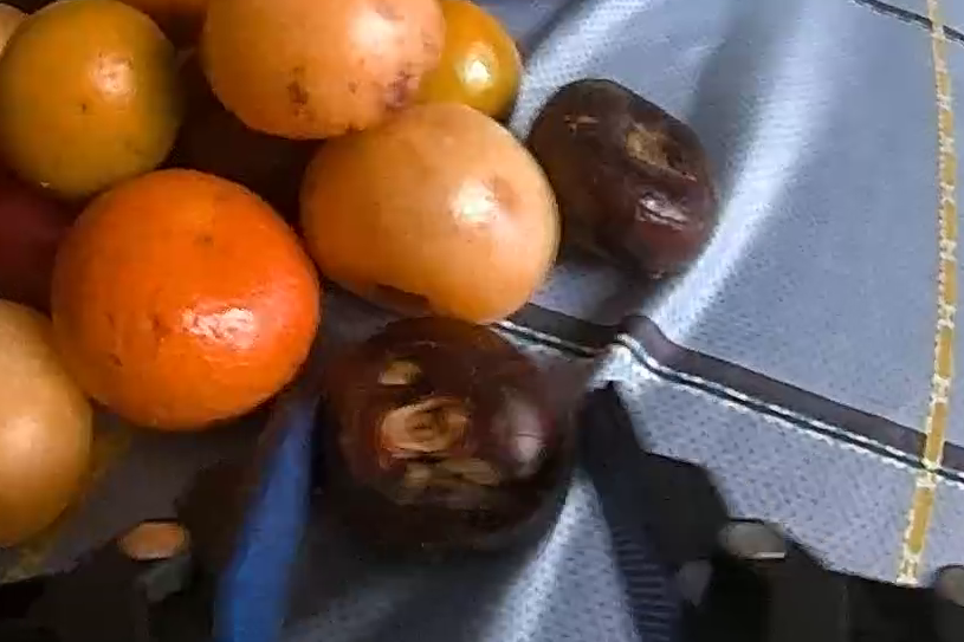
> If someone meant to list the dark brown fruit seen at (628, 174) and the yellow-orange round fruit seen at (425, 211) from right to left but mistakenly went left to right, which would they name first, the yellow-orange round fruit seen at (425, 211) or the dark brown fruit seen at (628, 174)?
the yellow-orange round fruit
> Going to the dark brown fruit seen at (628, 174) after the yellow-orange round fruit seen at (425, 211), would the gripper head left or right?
right
